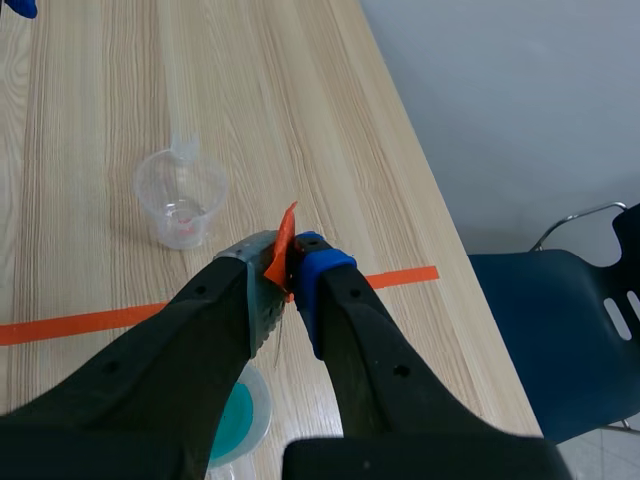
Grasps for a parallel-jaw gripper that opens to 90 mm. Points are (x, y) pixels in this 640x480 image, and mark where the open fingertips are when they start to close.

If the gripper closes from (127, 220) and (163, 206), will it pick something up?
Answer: Yes

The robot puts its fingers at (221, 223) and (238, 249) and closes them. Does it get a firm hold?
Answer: No

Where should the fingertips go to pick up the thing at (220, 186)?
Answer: [[197, 214], [218, 238]]

